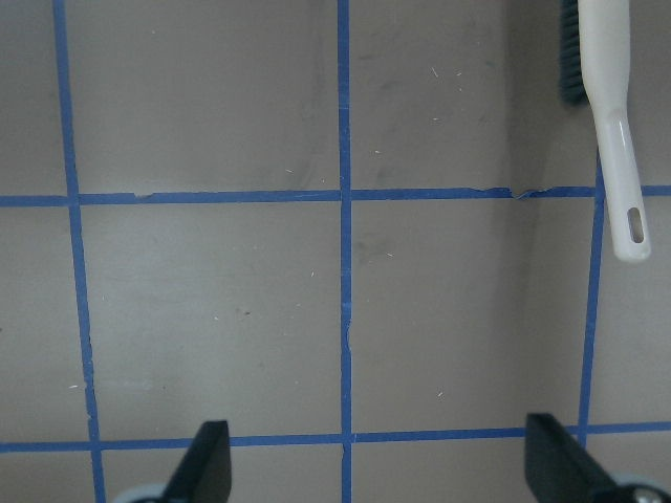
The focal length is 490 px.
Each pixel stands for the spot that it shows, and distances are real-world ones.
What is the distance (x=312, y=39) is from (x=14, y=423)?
18.00 inches

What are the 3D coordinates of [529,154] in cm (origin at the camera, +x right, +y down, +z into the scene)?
(17.6, -9.0, 44.3)

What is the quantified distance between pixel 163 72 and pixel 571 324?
44.2 centimetres

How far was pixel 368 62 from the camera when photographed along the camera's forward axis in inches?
16.73

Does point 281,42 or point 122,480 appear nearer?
point 281,42

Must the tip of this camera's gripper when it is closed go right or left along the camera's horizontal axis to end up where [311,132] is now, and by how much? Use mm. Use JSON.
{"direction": "left", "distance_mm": 34}

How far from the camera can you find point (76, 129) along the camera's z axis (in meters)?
0.425

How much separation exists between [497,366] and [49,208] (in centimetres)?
44.2

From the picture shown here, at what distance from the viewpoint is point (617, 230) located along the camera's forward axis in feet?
1.232

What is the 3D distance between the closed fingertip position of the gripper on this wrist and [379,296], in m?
0.300

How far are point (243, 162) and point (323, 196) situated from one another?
0.253 ft

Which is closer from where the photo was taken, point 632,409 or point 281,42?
point 281,42

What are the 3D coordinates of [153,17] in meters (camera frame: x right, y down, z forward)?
(-0.156, -0.201, 0.412)

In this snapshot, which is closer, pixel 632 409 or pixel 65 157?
pixel 65 157

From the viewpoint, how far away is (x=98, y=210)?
43.7cm

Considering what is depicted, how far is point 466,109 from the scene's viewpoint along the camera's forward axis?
434mm

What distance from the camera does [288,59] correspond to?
42.2 centimetres

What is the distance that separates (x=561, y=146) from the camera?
1.452 feet

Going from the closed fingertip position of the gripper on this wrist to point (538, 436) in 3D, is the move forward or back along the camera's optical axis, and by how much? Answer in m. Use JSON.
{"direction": "back", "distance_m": 0.024}

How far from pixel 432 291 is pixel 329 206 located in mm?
126

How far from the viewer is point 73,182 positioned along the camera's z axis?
0.432 meters

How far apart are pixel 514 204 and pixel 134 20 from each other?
0.371 meters

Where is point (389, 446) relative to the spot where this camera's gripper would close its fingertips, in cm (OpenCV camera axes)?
(4.0, 13.5, 32.4)

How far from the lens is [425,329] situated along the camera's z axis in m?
0.466

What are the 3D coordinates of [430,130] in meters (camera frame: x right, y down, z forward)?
(0.084, -0.110, 0.436)
